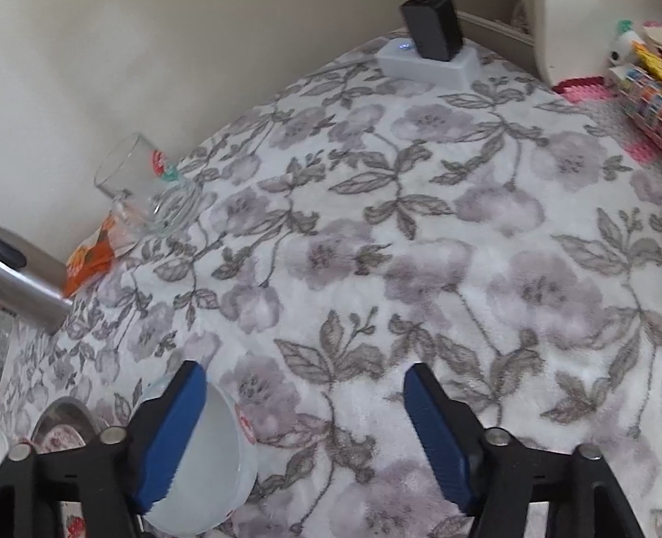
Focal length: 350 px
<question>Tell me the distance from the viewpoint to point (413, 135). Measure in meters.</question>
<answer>Somewhere near 0.302 m.</answer>
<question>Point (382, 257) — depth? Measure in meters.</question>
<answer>It's 0.247 m away.</answer>
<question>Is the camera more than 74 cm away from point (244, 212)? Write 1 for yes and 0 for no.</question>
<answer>0</answer>
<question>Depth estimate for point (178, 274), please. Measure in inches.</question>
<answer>It's 13.4 in away.</answer>
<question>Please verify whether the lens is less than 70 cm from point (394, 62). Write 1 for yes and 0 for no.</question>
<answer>1</answer>
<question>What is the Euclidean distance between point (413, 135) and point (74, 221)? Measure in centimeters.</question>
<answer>approx 61.4 cm</answer>
